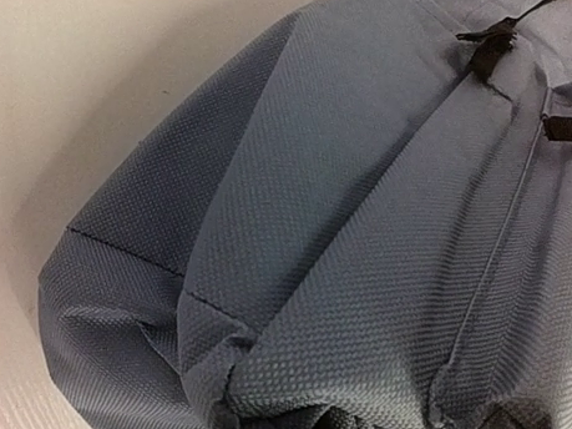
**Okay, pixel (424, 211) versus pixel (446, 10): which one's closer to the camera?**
Pixel (424, 211).

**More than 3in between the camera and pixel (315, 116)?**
Yes.

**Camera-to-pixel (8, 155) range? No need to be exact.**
5in.

